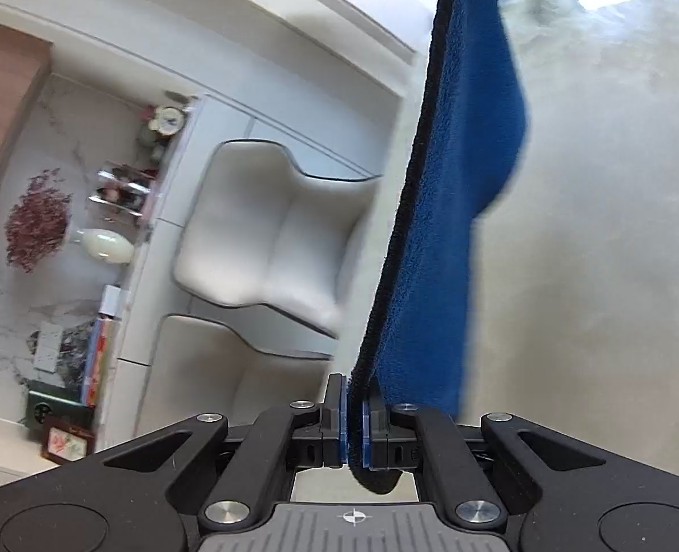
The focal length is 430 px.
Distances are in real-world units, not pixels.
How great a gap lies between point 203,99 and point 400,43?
675mm

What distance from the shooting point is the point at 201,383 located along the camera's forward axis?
3.292 ft

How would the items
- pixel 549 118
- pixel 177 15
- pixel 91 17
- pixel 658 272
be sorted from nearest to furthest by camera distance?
pixel 658 272 → pixel 549 118 → pixel 91 17 → pixel 177 15

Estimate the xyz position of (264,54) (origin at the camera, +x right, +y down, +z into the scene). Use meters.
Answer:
(-0.253, -0.736, 1.280)

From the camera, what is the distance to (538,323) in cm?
37.3

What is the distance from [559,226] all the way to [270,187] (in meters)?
0.847

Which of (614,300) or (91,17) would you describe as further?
(91,17)

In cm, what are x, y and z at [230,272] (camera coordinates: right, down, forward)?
(-27.1, -0.9, 105.5)

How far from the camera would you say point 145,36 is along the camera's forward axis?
3.428ft

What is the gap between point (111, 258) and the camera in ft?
3.924

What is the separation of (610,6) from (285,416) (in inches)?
22.39

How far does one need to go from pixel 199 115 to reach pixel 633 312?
47.67 inches

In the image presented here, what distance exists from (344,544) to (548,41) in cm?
58.0

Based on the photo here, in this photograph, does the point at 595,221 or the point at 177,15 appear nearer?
the point at 595,221

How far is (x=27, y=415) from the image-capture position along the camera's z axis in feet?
3.462

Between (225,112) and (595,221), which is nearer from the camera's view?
(595,221)

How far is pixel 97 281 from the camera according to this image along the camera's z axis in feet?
4.307

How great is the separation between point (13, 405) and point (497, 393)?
5.009 ft

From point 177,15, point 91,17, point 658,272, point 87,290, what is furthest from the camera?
point 87,290

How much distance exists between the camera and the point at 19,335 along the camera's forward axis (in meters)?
1.153

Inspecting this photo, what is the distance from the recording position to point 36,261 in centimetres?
105.1

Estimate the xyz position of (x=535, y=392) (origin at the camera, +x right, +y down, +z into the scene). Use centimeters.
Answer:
(17.8, 10.5, 35.2)

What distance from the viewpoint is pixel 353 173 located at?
1.511m
